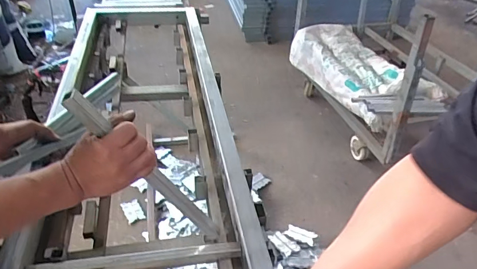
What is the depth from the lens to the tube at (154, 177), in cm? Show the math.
Edge pixels: (66, 94), (212, 236)
Real size parallel to the image plane ≈ 31.1 cm
Size in the image = sqrt((212 - 66)^2 + (236 - 94)^2) = 204 px
Focal length ≈ 390 px
Depth = focal length * real size / size in the image = 390 * 31.1 / 204 = 59.5 cm
